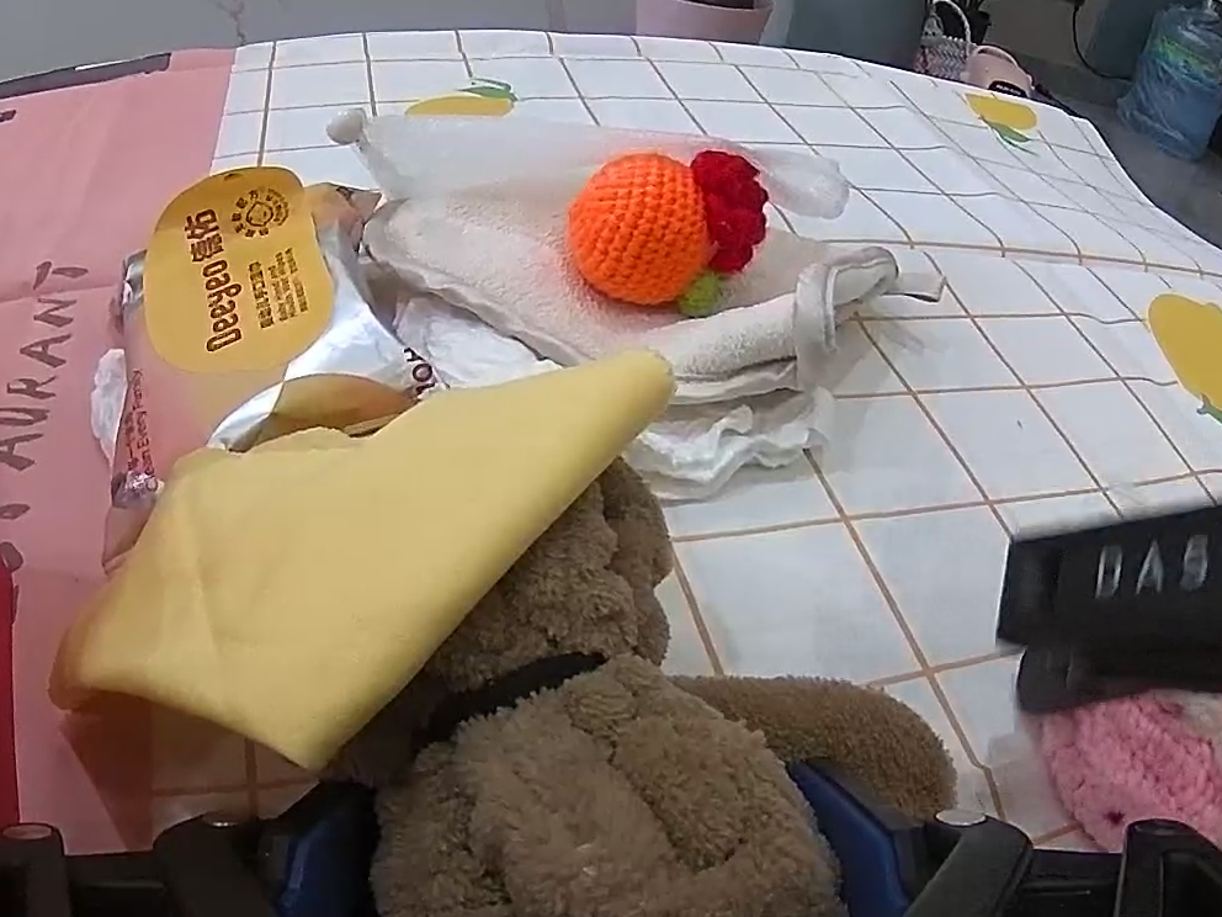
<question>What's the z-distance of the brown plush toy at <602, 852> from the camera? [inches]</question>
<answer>4.1 inches</answer>
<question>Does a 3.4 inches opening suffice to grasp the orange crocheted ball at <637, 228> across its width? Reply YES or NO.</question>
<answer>YES</answer>
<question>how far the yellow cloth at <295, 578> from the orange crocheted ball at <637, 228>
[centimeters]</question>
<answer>15.1 centimeters</answer>
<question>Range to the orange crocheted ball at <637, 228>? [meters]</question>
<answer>0.227 meters</answer>
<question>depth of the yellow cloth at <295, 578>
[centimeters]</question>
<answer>11.4 centimeters</answer>
